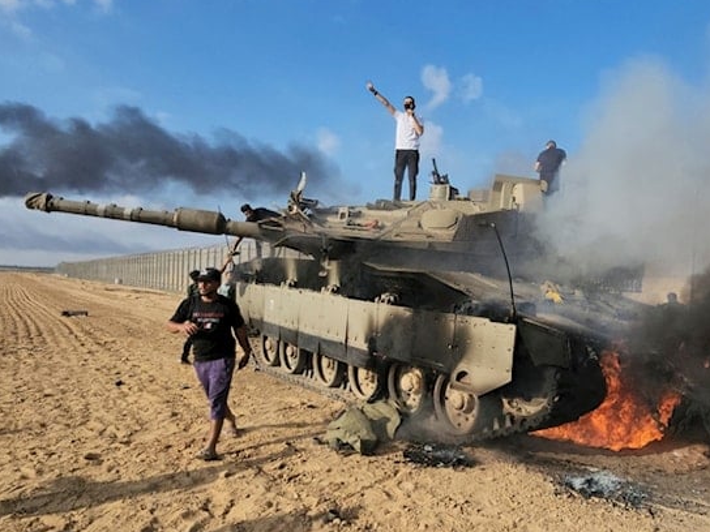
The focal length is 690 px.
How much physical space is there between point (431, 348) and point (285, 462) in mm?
1975

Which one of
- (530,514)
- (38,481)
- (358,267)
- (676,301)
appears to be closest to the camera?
(530,514)

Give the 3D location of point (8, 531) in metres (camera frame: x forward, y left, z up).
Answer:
(4.72, 2.19, -1.71)

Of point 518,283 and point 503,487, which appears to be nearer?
point 503,487

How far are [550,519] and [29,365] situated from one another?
33.4 feet

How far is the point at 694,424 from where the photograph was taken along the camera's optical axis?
741cm

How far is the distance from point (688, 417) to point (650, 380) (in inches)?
35.8

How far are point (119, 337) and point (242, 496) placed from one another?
43.8 ft

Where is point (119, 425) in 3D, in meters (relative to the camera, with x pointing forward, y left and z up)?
(7.68, 2.45, -1.71)

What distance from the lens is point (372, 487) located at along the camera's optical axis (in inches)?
216

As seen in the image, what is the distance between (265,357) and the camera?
1285 cm

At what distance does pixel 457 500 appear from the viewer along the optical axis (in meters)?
5.19

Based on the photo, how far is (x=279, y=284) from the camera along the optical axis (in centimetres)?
1219

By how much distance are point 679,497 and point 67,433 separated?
5916 millimetres

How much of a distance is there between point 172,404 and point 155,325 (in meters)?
13.9

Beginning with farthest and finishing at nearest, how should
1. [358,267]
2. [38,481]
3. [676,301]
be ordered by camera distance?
[358,267]
[676,301]
[38,481]

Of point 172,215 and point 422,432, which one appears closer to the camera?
point 422,432

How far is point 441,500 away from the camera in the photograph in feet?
17.0

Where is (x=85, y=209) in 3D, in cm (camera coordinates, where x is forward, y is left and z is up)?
(1205, 431, 90)

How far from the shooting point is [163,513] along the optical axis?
16.3 ft

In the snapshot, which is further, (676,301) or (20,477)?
(676,301)

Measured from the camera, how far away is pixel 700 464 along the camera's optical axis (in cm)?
652

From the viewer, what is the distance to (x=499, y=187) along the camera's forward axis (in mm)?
8692
